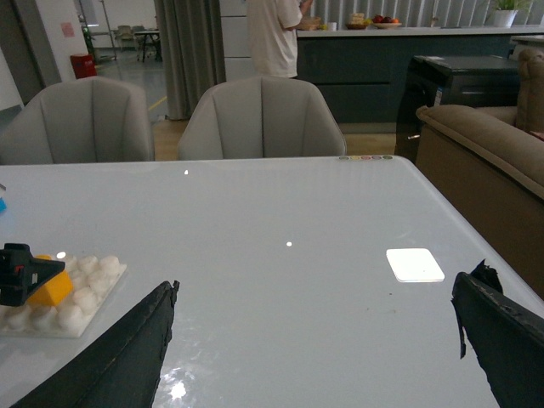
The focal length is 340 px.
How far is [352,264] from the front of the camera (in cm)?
51.7

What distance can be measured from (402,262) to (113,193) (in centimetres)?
59.9

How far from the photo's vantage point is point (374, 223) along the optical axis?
2.025ft

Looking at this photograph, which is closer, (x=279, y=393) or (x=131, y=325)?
(x=131, y=325)

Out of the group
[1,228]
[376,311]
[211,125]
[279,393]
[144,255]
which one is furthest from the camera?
[211,125]

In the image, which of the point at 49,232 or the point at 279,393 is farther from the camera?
the point at 49,232

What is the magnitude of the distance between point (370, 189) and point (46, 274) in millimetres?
600

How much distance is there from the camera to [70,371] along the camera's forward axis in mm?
66

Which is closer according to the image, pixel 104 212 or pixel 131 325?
pixel 131 325

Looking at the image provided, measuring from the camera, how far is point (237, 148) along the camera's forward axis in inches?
40.73

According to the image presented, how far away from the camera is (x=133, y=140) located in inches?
38.17

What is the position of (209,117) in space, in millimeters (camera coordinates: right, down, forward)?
(-184, -263, 984)

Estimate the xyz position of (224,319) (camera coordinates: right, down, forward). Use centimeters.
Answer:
(-6.0, 14.0, 42.5)

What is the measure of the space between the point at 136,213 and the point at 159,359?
2.032 ft

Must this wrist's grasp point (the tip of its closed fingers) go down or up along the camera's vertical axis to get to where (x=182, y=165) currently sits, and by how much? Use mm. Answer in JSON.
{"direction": "up", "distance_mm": 129}

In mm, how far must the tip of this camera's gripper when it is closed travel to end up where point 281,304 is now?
362

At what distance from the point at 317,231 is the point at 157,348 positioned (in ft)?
1.715

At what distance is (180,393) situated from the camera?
1.123 feet

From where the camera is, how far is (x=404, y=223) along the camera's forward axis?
2.020 feet

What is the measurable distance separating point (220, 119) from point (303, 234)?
0.559 m

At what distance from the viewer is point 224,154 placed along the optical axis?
1033 mm

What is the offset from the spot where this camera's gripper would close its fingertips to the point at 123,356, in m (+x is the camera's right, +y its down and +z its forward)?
(-0.040, 0.009, -0.029)

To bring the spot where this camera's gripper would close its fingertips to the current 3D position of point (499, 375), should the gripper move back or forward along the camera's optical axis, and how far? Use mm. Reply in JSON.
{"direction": "back", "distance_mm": 18}

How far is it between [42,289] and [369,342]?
1.272ft

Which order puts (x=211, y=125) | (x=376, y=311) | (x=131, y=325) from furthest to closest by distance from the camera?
1. (x=211, y=125)
2. (x=376, y=311)
3. (x=131, y=325)

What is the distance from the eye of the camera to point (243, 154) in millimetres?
1044

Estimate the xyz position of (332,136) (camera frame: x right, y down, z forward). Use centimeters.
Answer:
(16.9, -20.2, 95.6)
